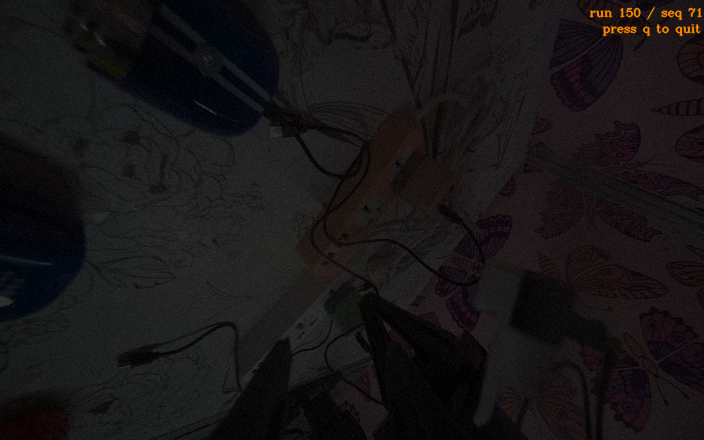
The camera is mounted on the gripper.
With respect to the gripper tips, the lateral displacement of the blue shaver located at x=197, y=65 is 6 centimetres left.
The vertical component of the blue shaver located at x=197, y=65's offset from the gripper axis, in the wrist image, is 9 centimetres up.
